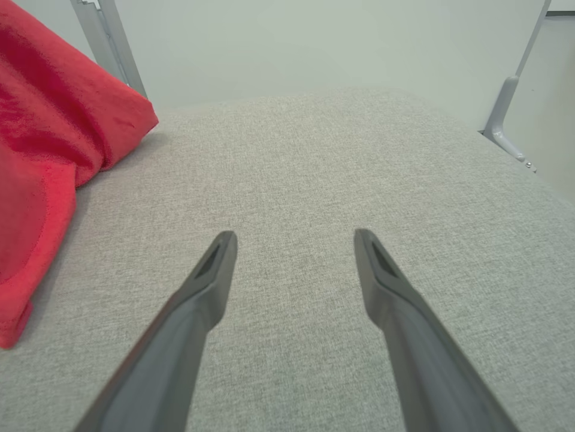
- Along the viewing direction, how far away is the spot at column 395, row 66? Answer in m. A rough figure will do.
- roughly 0.66 meters
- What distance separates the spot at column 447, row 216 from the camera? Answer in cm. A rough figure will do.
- roughly 23 centimeters
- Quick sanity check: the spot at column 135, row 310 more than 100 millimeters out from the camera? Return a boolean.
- true
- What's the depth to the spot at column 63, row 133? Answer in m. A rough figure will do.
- roughly 0.23 meters
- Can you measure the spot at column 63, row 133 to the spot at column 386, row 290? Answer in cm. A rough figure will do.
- roughly 27 centimeters
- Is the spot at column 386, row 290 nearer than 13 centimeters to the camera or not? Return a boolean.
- true
